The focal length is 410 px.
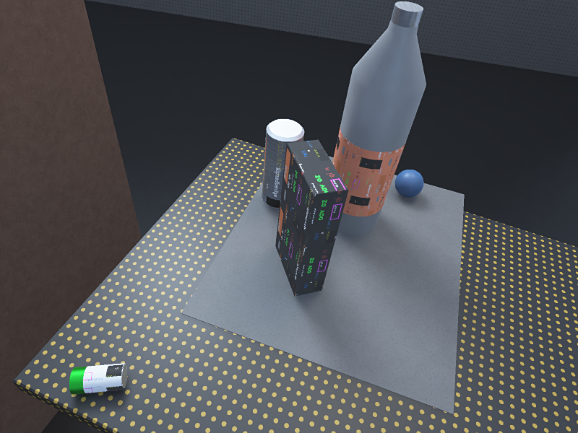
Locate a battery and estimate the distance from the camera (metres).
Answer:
[98,378], 0.413 metres

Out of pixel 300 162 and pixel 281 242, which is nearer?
pixel 300 162

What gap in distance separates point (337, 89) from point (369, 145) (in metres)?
1.986

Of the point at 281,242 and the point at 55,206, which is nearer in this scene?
the point at 281,242

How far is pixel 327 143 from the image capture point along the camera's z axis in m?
1.981

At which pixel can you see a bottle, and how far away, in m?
[378,117], 0.476 m

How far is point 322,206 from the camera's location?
420 millimetres

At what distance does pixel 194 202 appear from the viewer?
0.637m

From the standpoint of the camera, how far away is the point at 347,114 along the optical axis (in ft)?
1.657

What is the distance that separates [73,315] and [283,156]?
32.9 centimetres

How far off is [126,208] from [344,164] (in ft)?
2.252

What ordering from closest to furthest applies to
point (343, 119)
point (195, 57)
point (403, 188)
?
point (343, 119) → point (403, 188) → point (195, 57)

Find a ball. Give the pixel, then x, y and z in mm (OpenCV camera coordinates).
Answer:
[409, 183], at (194, -53, 660)

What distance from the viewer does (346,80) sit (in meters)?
2.458

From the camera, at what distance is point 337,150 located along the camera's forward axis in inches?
21.79

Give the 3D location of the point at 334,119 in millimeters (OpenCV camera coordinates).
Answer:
(240, -508, 2139)

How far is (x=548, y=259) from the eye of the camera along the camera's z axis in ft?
2.046

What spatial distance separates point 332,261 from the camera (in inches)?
22.80

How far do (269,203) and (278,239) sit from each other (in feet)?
0.296

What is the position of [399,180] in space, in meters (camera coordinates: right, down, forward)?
(0.182, -0.060, 0.669)

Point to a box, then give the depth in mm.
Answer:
(308, 215), 426 mm
